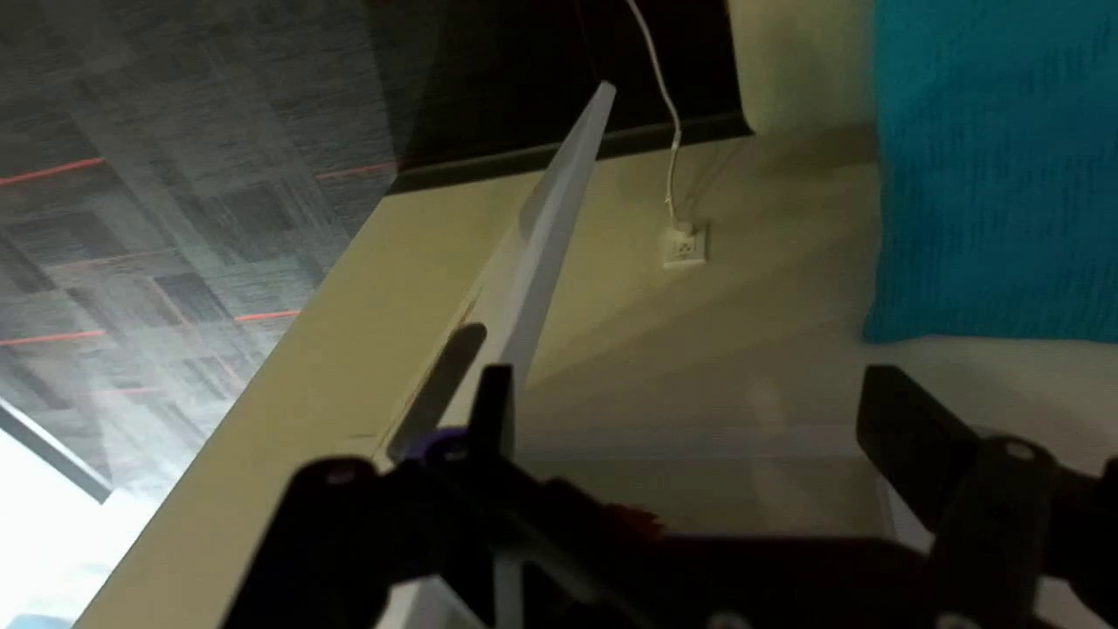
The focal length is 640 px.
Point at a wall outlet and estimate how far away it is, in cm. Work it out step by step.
Position in the image: (685, 247)
Opposite edges: (662, 246), (706, 246)
Size in pixels = 706 - 662 = 44 px
True size ≈ 7.5 cm
Distance from the camera = focal length × true size / size in pixels = 640 × 7.5 / 44 = 109.1 cm
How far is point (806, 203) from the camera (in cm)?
112.7
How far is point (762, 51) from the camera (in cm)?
88.4
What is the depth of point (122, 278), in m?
2.305
